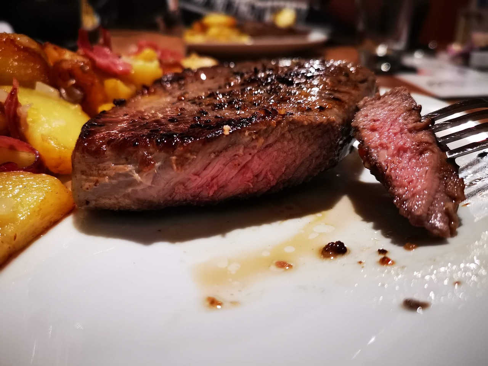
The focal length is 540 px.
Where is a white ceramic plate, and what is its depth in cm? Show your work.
Position in the image: (262, 45)
Endpoints: (190, 50), (328, 38)
Size in the image = sqrt((328 - 190)^2 + (50 - 38)^2) = 139 px
Actual size ≈ 21.4 cm
Depth = focal length * actual size / size in the image = 540 * 21.4 / 139 = 83.1 cm
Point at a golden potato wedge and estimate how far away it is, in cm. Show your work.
Position in the image: (219, 20)
Endpoints: (201, 19), (236, 21)
Size in the image = sqrt((236 - 201)^2 + (21 - 19)^2) = 35 px
Actual size ≈ 6.3 cm
Depth = focal length * actual size / size in the image = 540 * 6.3 / 35 = 97.2 cm
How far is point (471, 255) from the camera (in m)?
0.398
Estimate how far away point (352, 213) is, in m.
0.450
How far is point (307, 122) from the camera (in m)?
0.443
